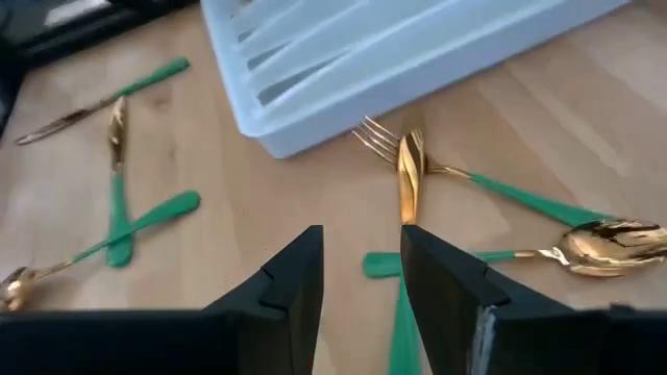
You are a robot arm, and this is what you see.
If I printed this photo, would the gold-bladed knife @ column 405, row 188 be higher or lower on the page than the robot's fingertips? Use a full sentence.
The gold-bladed knife @ column 405, row 188 is higher in the photo.
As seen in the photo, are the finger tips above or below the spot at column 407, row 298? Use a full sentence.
The finger tips appear above the spot at column 407, row 298 in the photo.
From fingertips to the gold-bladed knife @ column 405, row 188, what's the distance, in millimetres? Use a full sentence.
Right now, the gold-bladed knife @ column 405, row 188 is 153 millimetres from the gripper tips.
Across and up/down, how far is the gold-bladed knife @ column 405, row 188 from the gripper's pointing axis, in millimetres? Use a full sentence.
It's 44 millimetres right and 35 millimetres down in the gripper's frame.
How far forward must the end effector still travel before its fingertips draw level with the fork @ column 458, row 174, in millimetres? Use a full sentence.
The forward distance from the fingertips along the gripper's pointing direction to the fork @ column 458, row 174 is 146 millimetres.
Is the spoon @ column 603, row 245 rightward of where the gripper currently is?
yes
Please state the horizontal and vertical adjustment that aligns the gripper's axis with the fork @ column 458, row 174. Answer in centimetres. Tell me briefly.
Shift 8.3 centimetres right and 2.6 centimetres down.
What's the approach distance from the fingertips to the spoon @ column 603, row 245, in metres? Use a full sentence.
The spoon @ column 603, row 245 lies ahead of the gripper tips, along the gripper axis, by 0.082 metres.
